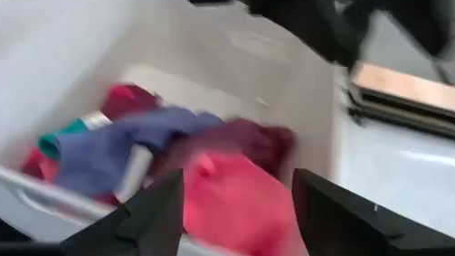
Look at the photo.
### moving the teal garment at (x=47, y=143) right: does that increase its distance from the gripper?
No.

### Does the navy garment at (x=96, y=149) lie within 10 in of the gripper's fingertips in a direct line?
Yes.

